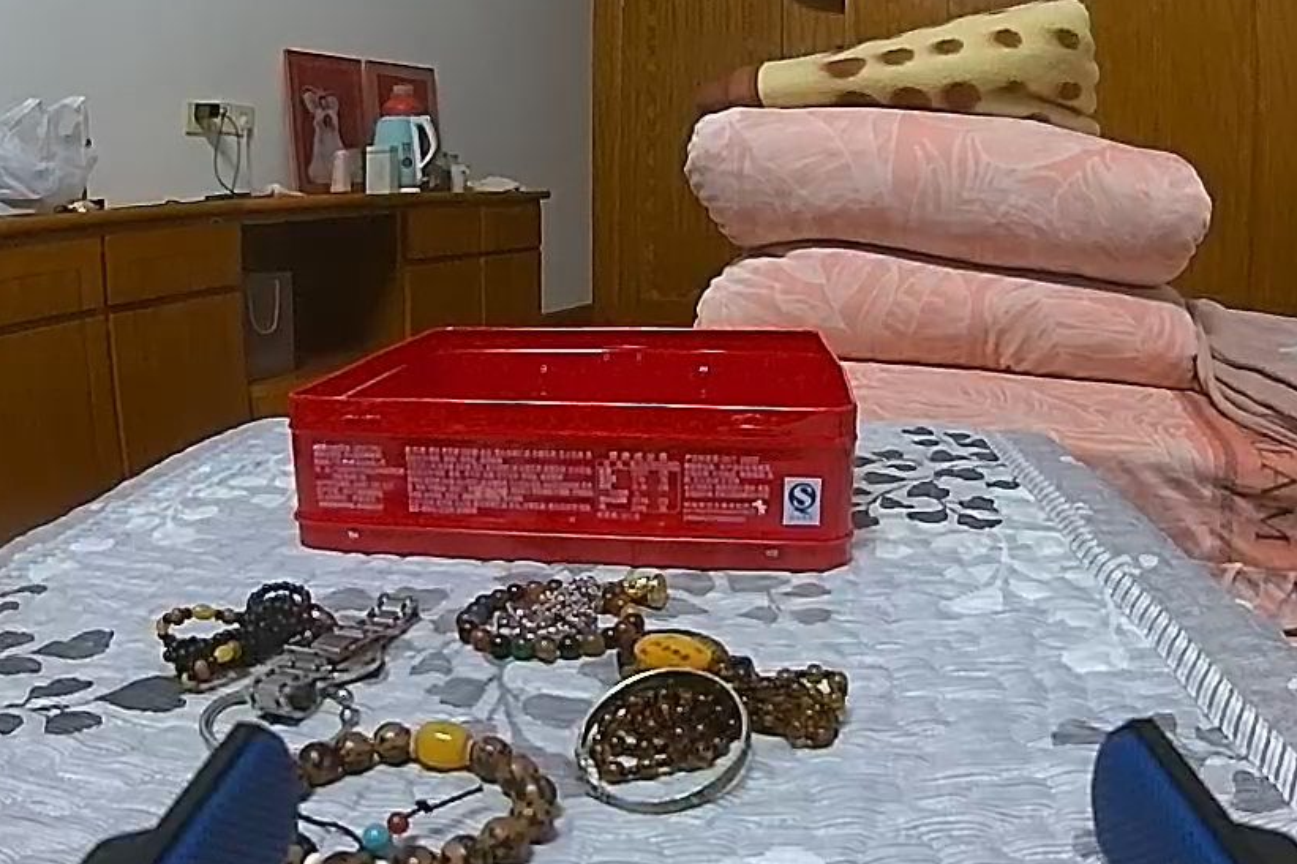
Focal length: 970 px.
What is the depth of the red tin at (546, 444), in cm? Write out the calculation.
Actual size ~ 23.7 cm
Edges: (291, 438), (851, 452)
Size in the image = sqrt((851 - 291)**2 + (452 - 438)**2) = 560 px
Depth = focal length * actual size / size in the image = 970 * 23.7 / 560 = 41.1 cm
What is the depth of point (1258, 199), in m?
2.974
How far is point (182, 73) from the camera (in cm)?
213.3
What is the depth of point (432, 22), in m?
3.098
